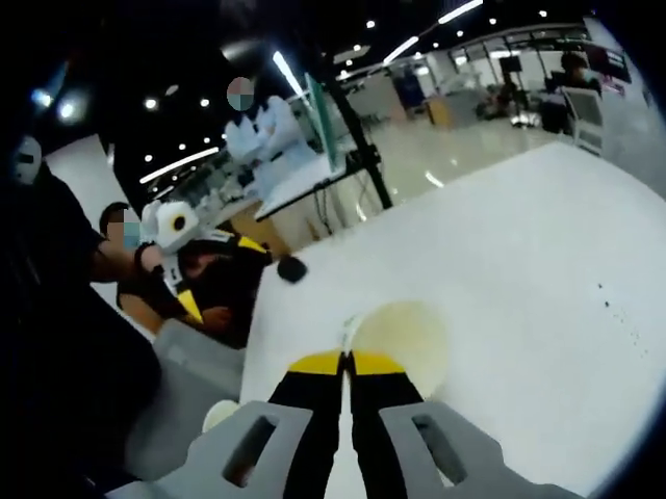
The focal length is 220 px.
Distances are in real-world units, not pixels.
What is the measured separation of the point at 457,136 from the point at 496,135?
2.649 ft

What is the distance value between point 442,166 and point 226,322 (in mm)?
3028

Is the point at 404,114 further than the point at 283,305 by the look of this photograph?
Yes

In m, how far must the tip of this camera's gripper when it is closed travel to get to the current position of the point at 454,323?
0.196

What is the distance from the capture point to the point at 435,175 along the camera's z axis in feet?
8.366

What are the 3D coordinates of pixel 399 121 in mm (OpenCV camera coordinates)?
(1415, -3402, 4856)

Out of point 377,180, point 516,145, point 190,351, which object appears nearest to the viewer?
point 190,351

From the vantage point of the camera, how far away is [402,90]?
4.280 meters

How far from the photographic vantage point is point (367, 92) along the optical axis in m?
4.497

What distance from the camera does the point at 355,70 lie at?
4159 millimetres

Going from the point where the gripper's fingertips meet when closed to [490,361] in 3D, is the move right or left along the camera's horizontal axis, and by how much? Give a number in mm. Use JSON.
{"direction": "right", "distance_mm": 163}

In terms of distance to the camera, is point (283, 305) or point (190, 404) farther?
point (283, 305)

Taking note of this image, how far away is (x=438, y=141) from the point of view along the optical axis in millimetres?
3480

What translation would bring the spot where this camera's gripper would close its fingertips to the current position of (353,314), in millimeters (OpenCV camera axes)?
(4, 47, 226)

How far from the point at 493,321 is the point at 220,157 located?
6.513 m

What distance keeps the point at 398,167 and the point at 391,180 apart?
45.7 cm

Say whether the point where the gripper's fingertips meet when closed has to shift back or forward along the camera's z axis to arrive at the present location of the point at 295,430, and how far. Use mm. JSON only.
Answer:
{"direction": "back", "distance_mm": 83}

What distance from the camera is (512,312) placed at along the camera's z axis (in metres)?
0.226

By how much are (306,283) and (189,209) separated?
0.941 ft

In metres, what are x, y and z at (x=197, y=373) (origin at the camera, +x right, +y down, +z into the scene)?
(-0.255, 0.211, 0.276)

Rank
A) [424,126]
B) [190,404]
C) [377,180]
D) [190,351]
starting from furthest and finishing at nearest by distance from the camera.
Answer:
1. [424,126]
2. [377,180]
3. [190,351]
4. [190,404]

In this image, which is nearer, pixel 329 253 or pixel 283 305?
pixel 283 305

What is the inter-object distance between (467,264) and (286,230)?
1.603 m

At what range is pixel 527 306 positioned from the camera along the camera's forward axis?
0.714 ft

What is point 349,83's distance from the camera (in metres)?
4.430

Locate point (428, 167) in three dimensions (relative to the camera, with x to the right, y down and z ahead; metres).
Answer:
(1.189, -1.202, 2.809)

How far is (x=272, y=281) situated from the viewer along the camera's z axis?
54.6 cm
